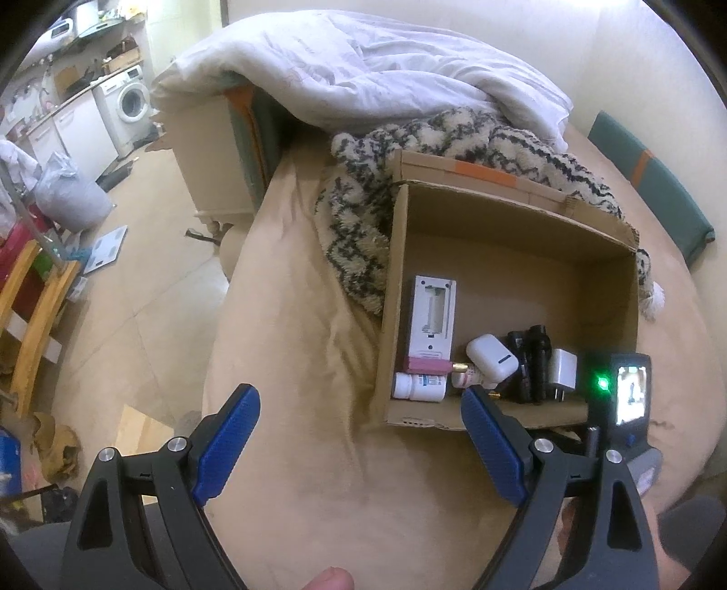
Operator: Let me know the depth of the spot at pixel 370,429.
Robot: approximately 273 mm
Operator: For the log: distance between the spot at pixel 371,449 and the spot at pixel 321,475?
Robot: approximately 60 mm
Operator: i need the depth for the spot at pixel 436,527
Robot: approximately 227 mm
